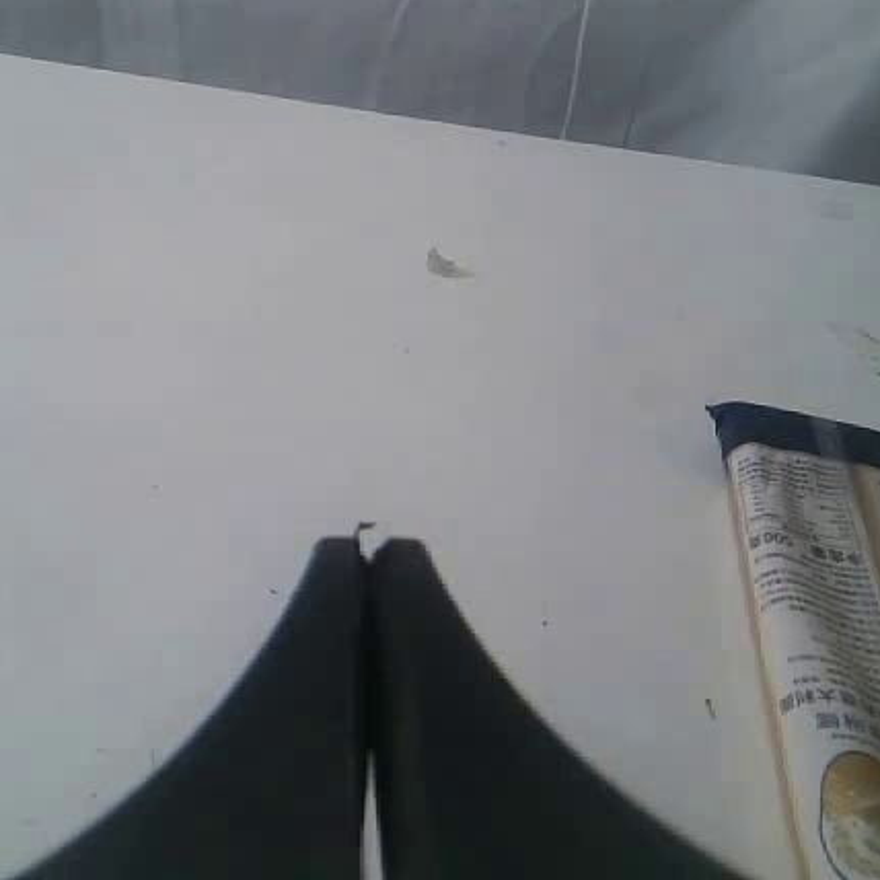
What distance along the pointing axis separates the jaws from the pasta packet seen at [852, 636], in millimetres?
161 millimetres
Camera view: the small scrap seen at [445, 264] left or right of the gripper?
Right
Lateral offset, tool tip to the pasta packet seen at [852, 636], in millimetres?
150 millimetres to the right
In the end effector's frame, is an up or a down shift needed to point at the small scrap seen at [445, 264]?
Down
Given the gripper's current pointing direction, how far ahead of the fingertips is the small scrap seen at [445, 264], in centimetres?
41.7 centimetres
